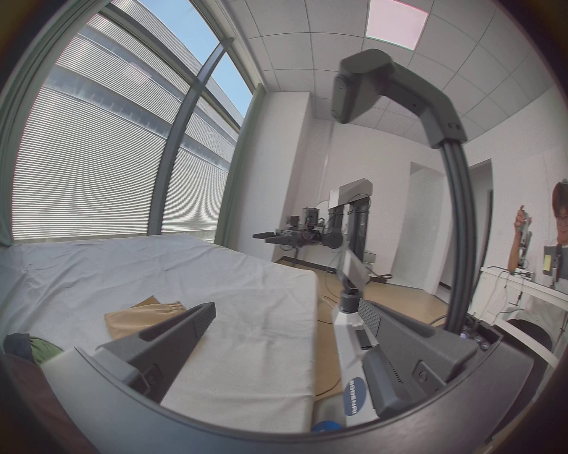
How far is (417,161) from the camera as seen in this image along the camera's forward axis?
226.5 centimetres

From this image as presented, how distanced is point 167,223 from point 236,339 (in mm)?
1451

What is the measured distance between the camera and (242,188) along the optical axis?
7.044 feet

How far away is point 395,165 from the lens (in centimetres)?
236.9

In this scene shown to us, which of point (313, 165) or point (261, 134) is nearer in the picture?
point (261, 134)

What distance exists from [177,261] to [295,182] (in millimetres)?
2043

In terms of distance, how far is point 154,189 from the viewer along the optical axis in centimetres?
117.5

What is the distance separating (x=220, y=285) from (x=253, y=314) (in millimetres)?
256

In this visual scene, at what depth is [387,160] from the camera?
239.4cm

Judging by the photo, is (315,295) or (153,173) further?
(153,173)

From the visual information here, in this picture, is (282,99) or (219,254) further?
(282,99)

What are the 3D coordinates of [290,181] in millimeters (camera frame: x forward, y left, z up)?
(2119, -92, 650)

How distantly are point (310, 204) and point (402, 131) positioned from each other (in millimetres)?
2348

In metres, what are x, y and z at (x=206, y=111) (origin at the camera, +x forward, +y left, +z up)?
(1.418, 0.903, 1.367)

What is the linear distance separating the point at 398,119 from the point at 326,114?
133.1 centimetres

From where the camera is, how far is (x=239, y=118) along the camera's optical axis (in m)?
1.983

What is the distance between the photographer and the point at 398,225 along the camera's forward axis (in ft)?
7.870

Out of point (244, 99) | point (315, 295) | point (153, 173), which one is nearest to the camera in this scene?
point (315, 295)

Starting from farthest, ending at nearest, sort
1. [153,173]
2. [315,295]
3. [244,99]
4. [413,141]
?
[413,141], [244,99], [153,173], [315,295]

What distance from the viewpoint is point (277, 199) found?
6.881ft

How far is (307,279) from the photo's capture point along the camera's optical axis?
1.072 metres

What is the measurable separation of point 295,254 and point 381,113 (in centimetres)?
286.4

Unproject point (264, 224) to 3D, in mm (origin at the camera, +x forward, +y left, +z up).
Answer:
(2133, 274, 41)
